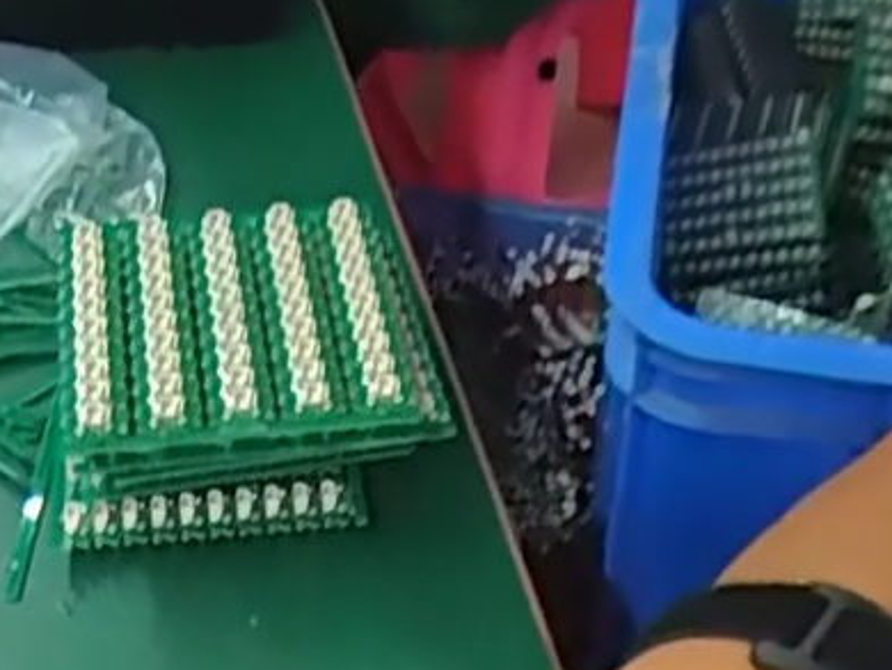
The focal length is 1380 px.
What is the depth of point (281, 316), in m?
0.35
